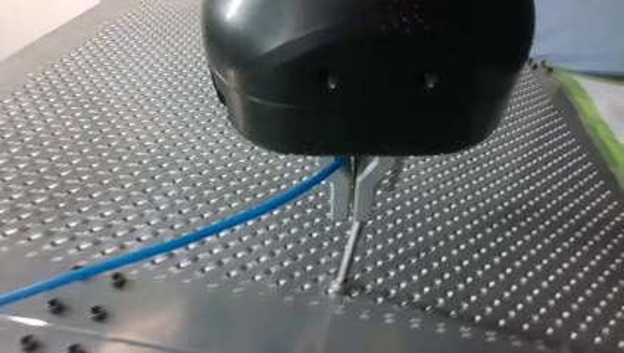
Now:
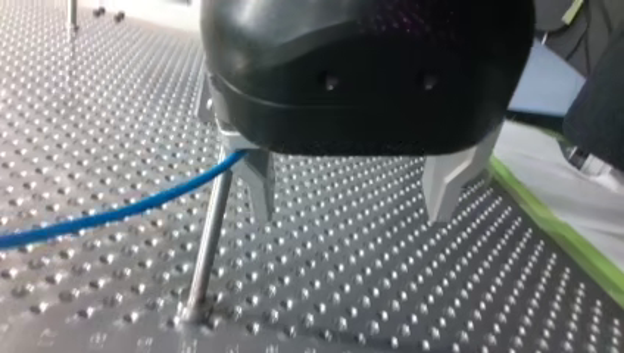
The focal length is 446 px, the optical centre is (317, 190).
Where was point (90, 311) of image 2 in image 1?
[282, 281]
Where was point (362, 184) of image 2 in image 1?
[472, 181]
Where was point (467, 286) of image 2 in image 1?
[550, 278]
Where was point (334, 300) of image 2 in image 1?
[435, 284]
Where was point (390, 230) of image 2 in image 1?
[490, 226]
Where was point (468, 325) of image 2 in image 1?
[542, 311]
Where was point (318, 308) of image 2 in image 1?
[423, 289]
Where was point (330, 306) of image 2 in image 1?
[432, 289]
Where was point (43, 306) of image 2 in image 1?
[256, 277]
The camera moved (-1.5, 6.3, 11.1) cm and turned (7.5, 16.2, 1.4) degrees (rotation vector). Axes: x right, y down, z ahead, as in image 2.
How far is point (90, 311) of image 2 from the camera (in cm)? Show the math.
In image 1: (282, 281)
Lens distortion: small
With the camera's turn undone = (282, 281) rotated by (-7.5, -16.2, -1.4) degrees = (148, 355)
Parallax in x = 148 - 90 = 58 px
Pixels from centre = 148 - 317 = -169 px
Depth = (focal length * move right - pixels from centre * move ahead) / parallax = (446 * (-1.5) - (-169) * 11.1) / 58 = (-669 - (-1875.9)) / 58 = 1206.9 / 58 = 20.8 cm
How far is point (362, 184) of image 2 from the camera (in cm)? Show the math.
In image 1: (472, 181)
Lens distortion: small
With the camera's turn undone = (472, 181) rotated by (-7.5, -16.2, -1.4) degrees = (341, 237)
Parallax in y = 237 - 184 = 53 px
Pixels from centre = 237 - 190 = 47 px
Depth = (focal length * move down - pixels from centre * move ahead) / parallax = (446 * 6.3 - 47 * 11.1) / 53 = (2809.8 - 521.7) / 53 = 2288.1 / 53 = 43.2 cm
